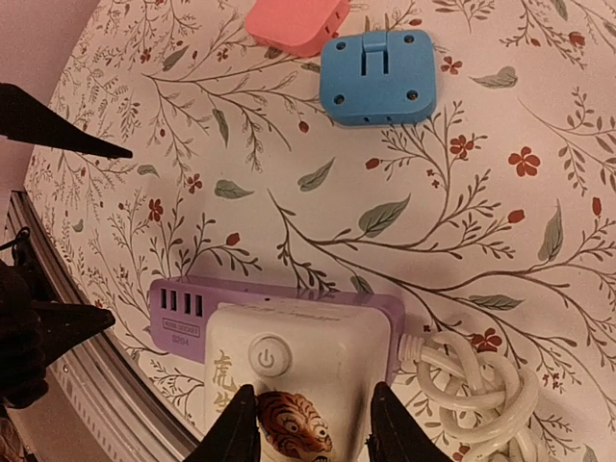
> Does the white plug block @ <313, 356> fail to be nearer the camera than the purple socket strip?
no
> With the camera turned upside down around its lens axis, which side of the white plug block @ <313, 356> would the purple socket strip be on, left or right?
right
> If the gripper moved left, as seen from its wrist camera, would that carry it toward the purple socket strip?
yes
